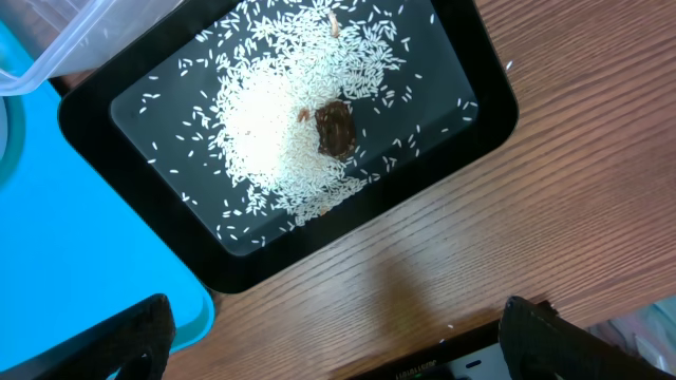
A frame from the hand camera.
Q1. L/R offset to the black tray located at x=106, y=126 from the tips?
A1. Left: 17.5 centimetres

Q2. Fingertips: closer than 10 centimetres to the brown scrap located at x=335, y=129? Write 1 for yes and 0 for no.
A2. 0

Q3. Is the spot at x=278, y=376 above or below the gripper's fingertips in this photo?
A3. Below

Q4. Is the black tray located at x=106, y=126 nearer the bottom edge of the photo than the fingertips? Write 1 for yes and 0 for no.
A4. 0

